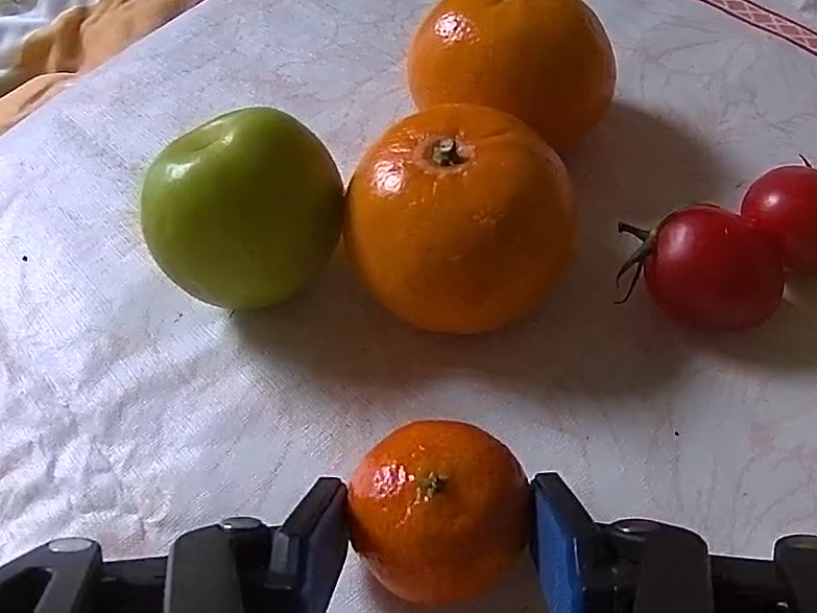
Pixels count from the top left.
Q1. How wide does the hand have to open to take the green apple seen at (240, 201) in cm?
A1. 5.2 cm.

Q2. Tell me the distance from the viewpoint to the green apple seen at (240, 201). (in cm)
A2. 18.1 cm.

